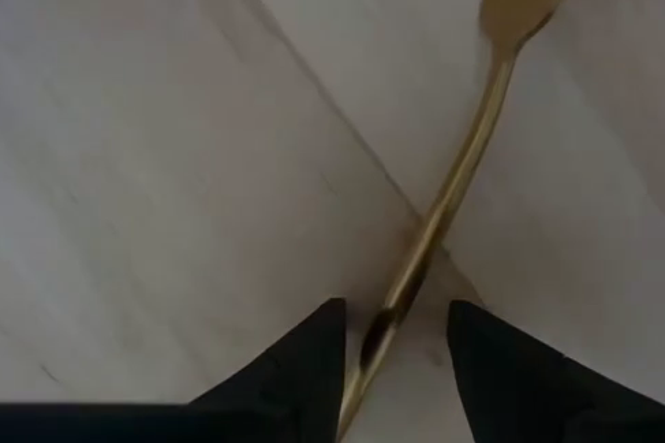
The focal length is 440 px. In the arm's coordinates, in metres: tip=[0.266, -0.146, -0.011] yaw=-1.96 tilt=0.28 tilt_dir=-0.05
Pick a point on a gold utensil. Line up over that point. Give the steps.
Gold utensil: pixel (439, 223)
Going straight down, the gripper lands at: (407, 322)
Offset right in the picture ~ 0.007 m
Offset up in the picture ~ 0.026 m
Picture right, in the arm's axes = (cos(yaw), sin(yaw)) = (cos(-1.96), sin(-1.96)) = (-0.379, -0.925)
Picture up, in the arm's axes = (-sin(yaw), cos(yaw)) = (0.925, -0.379)
Move = offset right * picture right + offset up * picture up = 0.007 * (-0.379, -0.925) + 0.026 * (0.925, -0.379) = (0.021, -0.016) m
Goal = tip + move = (0.266, -0.146) + (0.021, -0.016) = (0.287, -0.162) m
Distance to move = sqrt(0.021**2 + (-0.016)**2) = 0.026 m
Lined up already (within 0.02 m)? 0.026 >= 0.02, so no
